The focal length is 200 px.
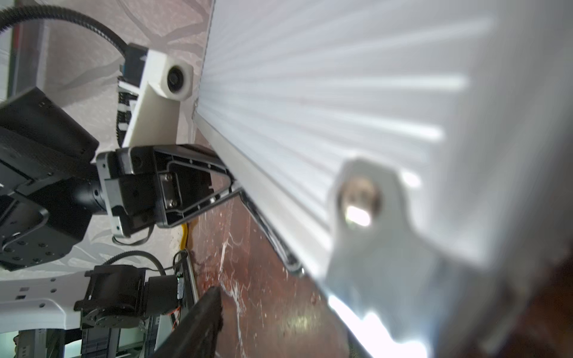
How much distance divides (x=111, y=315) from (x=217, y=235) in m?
0.206

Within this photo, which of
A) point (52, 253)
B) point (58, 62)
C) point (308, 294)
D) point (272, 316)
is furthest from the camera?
point (58, 62)

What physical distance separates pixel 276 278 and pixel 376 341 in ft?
0.365

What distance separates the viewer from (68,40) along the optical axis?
18.52 inches

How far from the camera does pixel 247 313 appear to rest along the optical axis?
182 mm

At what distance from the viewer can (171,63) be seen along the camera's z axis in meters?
0.167

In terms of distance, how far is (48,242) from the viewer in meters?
0.199

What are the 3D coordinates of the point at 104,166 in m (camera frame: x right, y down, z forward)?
(-0.125, -0.009, 0.144)

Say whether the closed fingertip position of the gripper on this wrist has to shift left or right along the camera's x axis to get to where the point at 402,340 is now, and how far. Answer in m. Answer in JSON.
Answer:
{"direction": "right", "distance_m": 0.024}

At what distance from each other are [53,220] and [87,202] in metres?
0.030

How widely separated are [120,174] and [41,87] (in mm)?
573

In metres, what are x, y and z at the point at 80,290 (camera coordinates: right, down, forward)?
(-0.306, 0.158, 0.308)

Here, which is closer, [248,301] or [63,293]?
[248,301]

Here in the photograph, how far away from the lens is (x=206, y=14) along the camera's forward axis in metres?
0.586

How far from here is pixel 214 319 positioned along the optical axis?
0.279 feet

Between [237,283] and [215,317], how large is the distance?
130 millimetres

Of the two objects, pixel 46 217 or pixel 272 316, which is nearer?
pixel 272 316

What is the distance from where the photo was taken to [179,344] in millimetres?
62

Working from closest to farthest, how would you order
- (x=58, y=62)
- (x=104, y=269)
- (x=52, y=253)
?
(x=52, y=253) < (x=104, y=269) < (x=58, y=62)

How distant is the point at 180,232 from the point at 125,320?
0.655 ft

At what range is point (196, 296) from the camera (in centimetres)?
33.6

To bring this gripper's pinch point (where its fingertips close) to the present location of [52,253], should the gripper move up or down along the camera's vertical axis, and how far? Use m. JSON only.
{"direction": "down", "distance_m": 0.021}

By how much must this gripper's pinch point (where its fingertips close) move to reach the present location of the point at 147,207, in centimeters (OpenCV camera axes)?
(-10.2, -3.1, 5.9)

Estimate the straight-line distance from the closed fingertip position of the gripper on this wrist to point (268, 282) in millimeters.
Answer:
69

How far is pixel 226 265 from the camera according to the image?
241 millimetres

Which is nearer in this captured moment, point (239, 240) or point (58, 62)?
point (239, 240)

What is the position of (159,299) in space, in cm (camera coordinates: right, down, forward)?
(-21.6, 20.0, 36.1)
